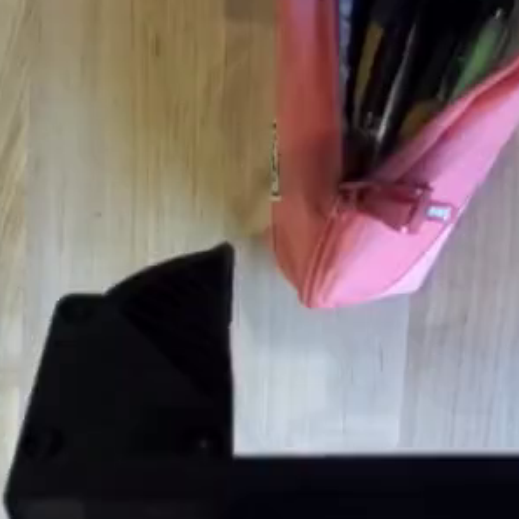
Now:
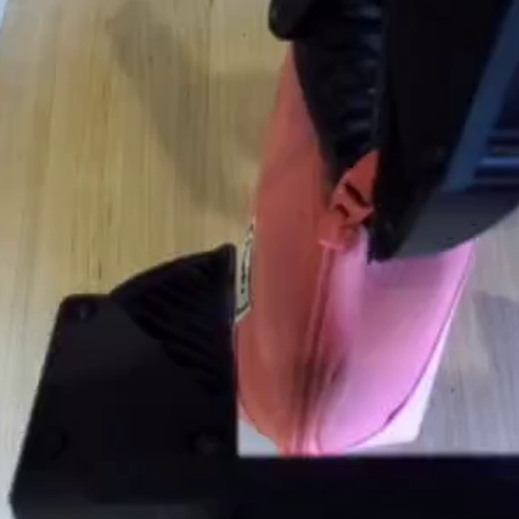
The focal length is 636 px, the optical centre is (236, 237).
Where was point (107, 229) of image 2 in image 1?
[163, 3]
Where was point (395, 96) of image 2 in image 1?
moved
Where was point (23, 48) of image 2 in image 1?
out of view
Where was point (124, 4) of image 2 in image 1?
out of view
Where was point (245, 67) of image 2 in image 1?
out of view
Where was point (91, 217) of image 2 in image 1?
out of view
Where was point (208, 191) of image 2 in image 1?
out of view
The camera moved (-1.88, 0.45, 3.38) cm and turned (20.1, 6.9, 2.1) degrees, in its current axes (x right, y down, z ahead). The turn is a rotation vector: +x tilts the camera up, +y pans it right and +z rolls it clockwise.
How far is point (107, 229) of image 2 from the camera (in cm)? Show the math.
Same point in image 1: (163, 3)
Lens distortion: small
With the camera's turn undone = (163, 3) rotated by (-20.1, -6.9, -2.1) degrees = (86, 238)
Disparity in x = 86 − 107 = -21 px
Pixels from centre = 86 − 236 = -150 px
Depth = (focal length × move right − pixels from centre × move ahead) ÷ disparity = (636 × (-1.88) − (-150) × 3.38) ÷ (-21) = (-1195.68 − (-507)) ÷ (-21) = -688.68 ÷ (-21) = 32.8 cm
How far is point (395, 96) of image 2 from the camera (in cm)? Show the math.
Same point in image 1: it moved, so can't triangulate
Estimated depth ≈ 12.1 cm
